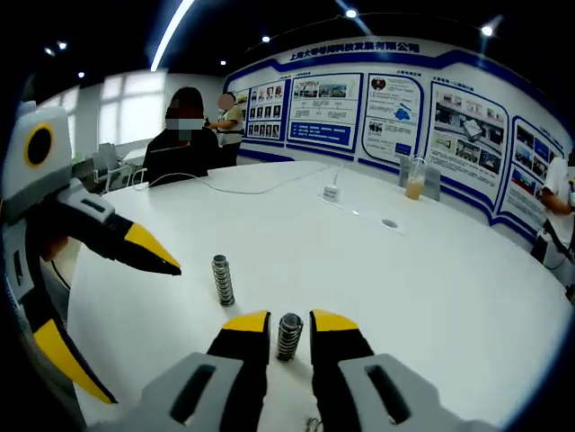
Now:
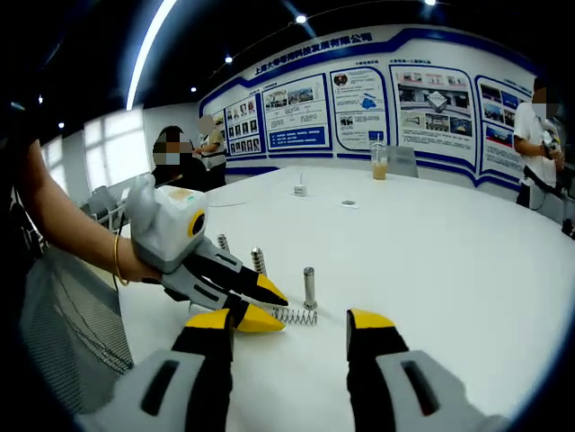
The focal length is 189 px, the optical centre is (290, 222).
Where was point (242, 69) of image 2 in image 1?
[277, 52]
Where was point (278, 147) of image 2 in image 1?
[298, 138]
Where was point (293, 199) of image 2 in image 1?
[322, 202]
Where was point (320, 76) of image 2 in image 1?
[358, 75]
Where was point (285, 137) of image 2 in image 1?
[307, 129]
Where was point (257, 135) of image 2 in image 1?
[278, 121]
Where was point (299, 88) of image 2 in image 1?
[333, 83]
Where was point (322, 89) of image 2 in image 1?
[356, 89]
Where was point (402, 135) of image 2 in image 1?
[430, 155]
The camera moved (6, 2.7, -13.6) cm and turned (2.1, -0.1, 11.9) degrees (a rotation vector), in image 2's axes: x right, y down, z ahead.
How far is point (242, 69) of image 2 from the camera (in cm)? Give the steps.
Match in image 1: (277, 52)
Lens distortion: too large to triangulate
Depth by eye ≈ 259.4 cm
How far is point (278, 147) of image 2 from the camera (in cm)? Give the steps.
Match in image 1: (298, 138)
Lens distortion: too large to triangulate
Depth by eye ≈ 285.2 cm
